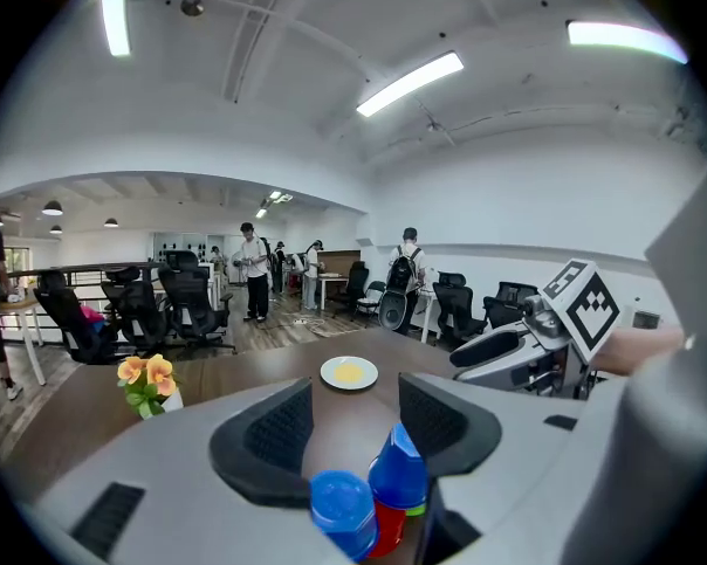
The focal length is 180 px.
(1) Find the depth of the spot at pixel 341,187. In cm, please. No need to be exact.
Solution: Around 283 cm.
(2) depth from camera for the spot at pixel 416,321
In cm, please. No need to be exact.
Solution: 275 cm.
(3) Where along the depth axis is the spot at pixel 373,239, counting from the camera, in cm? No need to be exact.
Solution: About 330 cm.
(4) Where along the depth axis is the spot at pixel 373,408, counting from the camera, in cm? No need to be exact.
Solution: Maybe 32 cm.
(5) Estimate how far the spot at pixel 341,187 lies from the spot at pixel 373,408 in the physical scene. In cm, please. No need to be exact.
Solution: Around 316 cm, point to point.
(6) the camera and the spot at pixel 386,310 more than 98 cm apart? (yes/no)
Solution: yes
